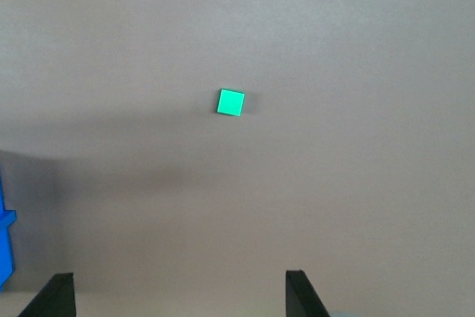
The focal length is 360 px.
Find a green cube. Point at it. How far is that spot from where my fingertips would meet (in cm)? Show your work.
Where the fingertips would meet: at (180, 278), depth: about 16.4 cm
Green cube: at (230, 99), depth: about 55.1 cm
Ahead = object depth - fingertip depth = 55.1 - 16.4 = 38.7 cm
Right of the fingertips: about 5.0 cm
Down from the fingertips: about -13.4 cm
Distance = sqrt(ahead^2 + right^2 + down^2) = sqrt(38.7^2 + 5.0^2 + (-13.4)^2) = 41.3 cm
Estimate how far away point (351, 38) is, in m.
0.544
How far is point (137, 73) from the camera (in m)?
0.574
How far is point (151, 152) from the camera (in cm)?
60.6
